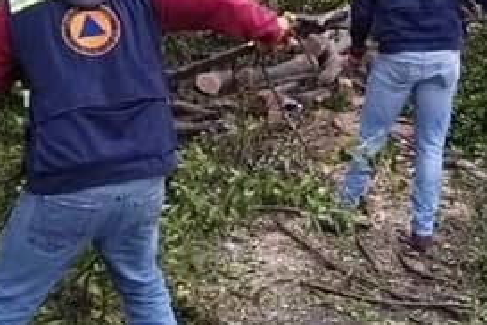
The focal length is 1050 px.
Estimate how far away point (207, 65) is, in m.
4.24
